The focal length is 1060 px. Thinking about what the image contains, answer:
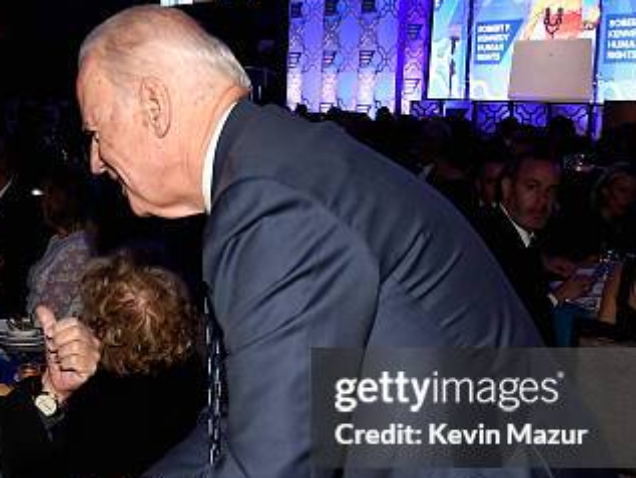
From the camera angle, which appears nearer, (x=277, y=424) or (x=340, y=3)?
(x=277, y=424)

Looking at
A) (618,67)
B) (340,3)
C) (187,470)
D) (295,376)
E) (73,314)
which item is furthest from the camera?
(340,3)

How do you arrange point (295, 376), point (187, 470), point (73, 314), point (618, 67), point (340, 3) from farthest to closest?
point (340, 3), point (618, 67), point (73, 314), point (187, 470), point (295, 376)

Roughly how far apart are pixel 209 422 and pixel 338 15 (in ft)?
50.3

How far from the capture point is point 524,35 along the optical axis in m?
14.1

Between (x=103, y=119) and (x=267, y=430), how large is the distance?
587 mm

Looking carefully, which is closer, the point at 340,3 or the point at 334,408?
the point at 334,408

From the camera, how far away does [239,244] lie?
61.1 inches

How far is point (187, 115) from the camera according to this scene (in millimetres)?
1711

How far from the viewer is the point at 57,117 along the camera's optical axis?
52.7ft

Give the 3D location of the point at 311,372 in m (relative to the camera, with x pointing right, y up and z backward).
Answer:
(-0.01, -0.19, -1.53)

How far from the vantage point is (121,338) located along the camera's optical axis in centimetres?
275

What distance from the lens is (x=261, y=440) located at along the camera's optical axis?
1.53 meters

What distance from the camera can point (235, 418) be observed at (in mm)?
1555

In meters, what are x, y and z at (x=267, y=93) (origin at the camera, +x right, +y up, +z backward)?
(-0.68, 1.96, -14.43)

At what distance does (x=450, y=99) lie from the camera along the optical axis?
15037 mm

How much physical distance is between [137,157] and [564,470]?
862 mm

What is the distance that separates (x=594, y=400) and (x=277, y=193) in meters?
2.20

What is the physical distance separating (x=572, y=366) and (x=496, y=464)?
1.81m

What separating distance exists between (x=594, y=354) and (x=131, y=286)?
1508 millimetres

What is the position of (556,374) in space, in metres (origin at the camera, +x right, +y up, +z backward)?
(0.40, -0.23, -1.85)

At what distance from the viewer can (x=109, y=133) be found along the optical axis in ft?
5.71

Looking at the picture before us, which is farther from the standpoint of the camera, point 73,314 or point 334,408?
point 73,314
